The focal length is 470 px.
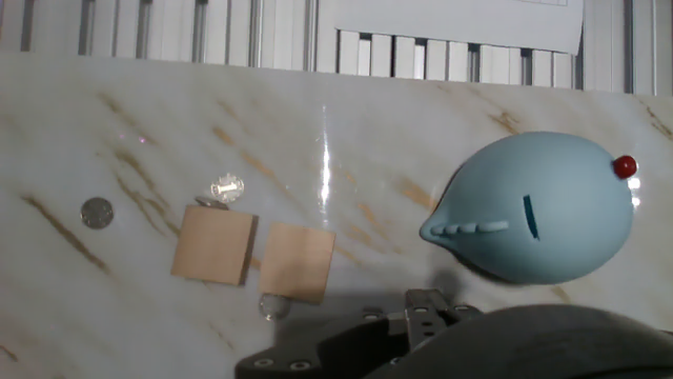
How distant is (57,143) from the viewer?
373 millimetres

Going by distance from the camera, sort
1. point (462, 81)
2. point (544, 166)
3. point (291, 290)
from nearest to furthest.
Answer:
point (544, 166)
point (291, 290)
point (462, 81)

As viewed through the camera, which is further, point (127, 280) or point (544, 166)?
point (127, 280)

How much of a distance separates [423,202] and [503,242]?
94mm

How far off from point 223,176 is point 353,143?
4.27 inches

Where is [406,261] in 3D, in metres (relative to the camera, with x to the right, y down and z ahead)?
(0.051, 0.057, 0.386)

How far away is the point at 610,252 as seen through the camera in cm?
30.1

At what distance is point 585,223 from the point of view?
28.7cm

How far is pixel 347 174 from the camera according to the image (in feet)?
1.272

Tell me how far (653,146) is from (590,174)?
165 mm

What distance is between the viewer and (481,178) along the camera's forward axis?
0.325m

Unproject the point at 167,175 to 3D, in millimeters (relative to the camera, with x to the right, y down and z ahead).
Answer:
(-139, -13, 377)

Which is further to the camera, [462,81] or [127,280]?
[462,81]

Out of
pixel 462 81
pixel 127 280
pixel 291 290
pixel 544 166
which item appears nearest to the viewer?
pixel 544 166

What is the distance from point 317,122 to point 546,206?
18.8 cm

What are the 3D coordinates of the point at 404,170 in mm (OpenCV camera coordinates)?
(50, -18, 391)

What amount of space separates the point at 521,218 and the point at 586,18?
226 millimetres

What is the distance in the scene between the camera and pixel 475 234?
12.67 inches

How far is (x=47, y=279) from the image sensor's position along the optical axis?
366 millimetres

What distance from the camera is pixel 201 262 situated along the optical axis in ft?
1.072

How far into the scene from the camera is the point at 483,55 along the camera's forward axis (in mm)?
403

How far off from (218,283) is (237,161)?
0.097m

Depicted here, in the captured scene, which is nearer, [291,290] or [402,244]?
[291,290]
